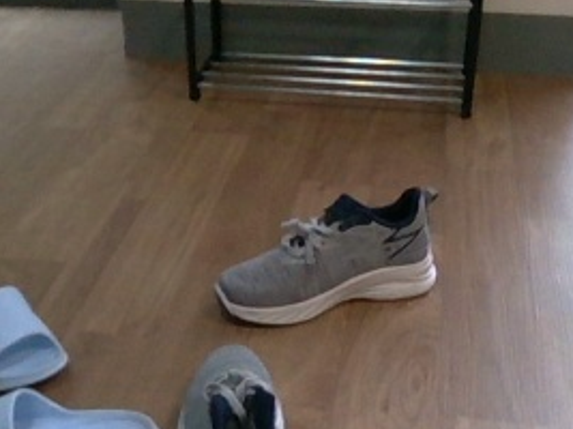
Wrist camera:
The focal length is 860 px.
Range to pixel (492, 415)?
around 85.0 centimeters
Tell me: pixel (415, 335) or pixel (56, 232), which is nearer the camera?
pixel (415, 335)
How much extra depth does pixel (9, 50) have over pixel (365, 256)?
around 93.2 centimeters
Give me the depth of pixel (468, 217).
around 122.4 centimeters
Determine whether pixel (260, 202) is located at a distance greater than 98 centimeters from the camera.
yep
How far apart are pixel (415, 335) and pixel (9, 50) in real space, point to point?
around 130.9 centimeters
